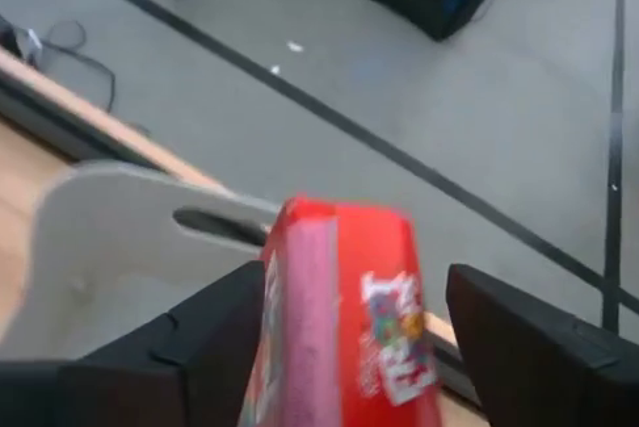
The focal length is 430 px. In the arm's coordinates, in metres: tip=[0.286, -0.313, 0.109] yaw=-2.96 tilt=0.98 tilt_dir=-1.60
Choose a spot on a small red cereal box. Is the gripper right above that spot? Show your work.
Small red cereal box: pixel (341, 308)
Going straight down, the gripper lands at: (366, 277)
Error right in the image ≈ -0.008 m
Error up in the image ≈ -0.011 m
Image right, in the arm's axes = (cos(yaw), sin(yaw)) = (cos(-2.96), sin(-2.96)) = (-0.984, -0.181)
Image up, in the arm's axes = (-sin(yaw), cos(yaw)) = (0.181, -0.984)
Move = error right × image right + error up × image up = -0.008 × (-0.984, -0.181) + (-0.011) × (0.181, -0.984) = (0.006, 0.012) m
New position = tip + move = (0.286, -0.313) + (0.006, 0.012) = (0.292, -0.301) m
Length of the move = √(0.006² + 0.012²) = 0.013 m
Lined up (within 0.02 m)? 0.013 < 0.02, so yes
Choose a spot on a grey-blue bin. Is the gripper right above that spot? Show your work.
Grey-blue bin: pixel (105, 222)
Going straight down, the gripper lands at: (366, 277)
Error right in the image ≈ -0.082 m
Error up in the image ≈ 0.044 m
Image right, in the arm's axes = (cos(yaw), sin(yaw)) = (cos(-2.96), sin(-2.96)) = (-0.984, -0.181)
Image up, in the arm's axes = (-sin(yaw), cos(yaw)) = (0.181, -0.984)
Move = error right × image right + error up × image up = -0.082 × (-0.984, -0.181) + 0.044 × (0.181, -0.984) = (0.089, -0.028) m
New position = tip + move = (0.286, -0.313) + (0.089, -0.028) = (0.375, -0.341) m
Length of the move = √(0.089² + (-0.028)²) = 0.093 m
Lined up (within 0.02 m)? 0.093 ≥ 0.02, so no
